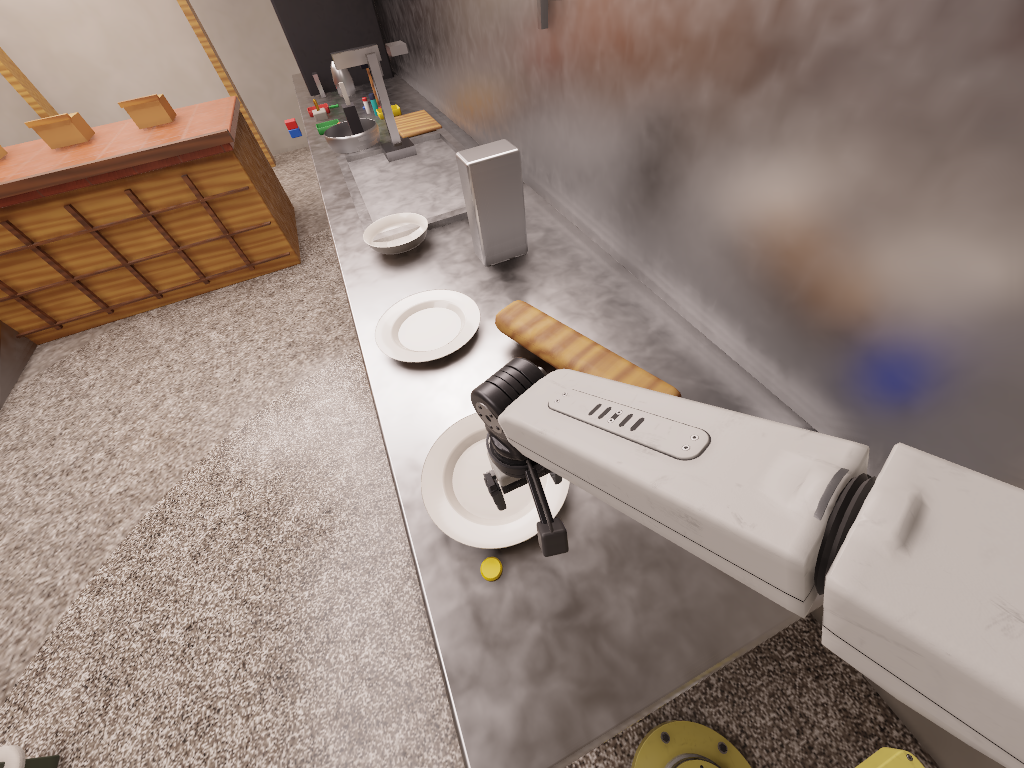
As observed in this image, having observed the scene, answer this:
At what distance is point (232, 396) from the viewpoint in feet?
7.266

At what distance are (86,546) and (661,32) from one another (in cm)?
279.3

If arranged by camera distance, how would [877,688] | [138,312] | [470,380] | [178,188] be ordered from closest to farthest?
[470,380], [877,688], [178,188], [138,312]

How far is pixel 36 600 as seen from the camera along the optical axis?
158.4 centimetres

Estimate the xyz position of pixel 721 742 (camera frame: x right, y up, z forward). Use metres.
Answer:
(0.599, -1.025, 1.082)

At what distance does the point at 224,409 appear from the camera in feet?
7.074

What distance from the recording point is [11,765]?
3.674 ft

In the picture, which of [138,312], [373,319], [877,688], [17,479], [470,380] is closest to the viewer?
[470,380]

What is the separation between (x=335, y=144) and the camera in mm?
1903

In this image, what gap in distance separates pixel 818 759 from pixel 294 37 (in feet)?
14.362

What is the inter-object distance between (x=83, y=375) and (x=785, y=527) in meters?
3.726

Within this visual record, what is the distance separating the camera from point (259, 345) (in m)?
2.482

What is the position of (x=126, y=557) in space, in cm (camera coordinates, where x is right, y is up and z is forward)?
(-169.3, -76.2, 166.2)

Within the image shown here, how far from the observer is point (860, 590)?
0.394ft

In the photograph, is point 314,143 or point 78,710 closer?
point 78,710

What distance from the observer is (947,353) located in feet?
1.614

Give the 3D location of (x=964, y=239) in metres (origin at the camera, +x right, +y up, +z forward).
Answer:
(0.525, 0.168, 0.439)

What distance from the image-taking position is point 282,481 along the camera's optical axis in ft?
5.977

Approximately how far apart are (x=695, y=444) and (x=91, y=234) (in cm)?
372.7

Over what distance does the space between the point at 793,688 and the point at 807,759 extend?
6.33 inches

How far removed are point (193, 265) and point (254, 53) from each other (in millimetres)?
3185

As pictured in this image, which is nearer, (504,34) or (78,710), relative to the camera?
(504,34)

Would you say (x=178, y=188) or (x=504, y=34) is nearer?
(x=504, y=34)
